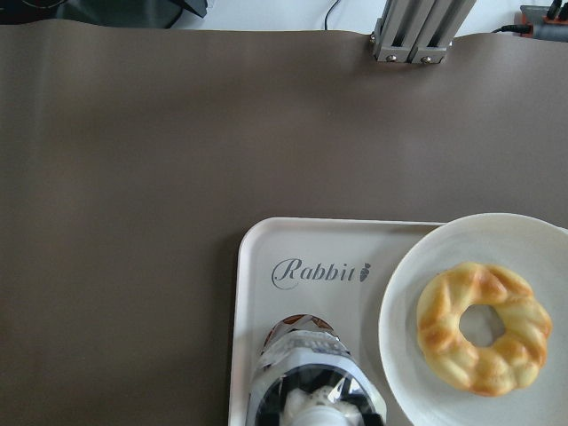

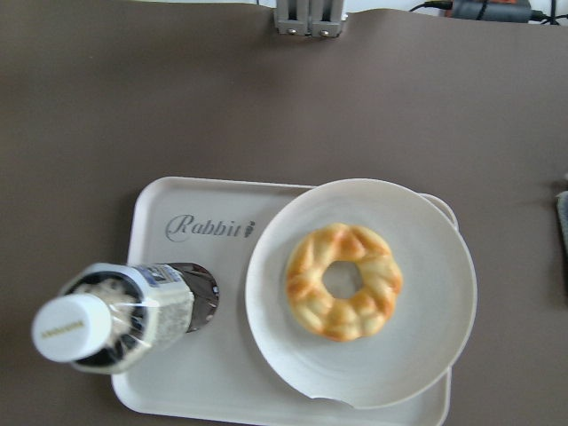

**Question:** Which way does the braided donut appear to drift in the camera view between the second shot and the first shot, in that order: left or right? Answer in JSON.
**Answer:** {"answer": "right"}

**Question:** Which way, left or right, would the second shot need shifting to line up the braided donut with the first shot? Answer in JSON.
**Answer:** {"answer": "right"}

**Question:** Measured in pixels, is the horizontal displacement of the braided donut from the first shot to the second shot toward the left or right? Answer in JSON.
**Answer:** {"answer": "left"}

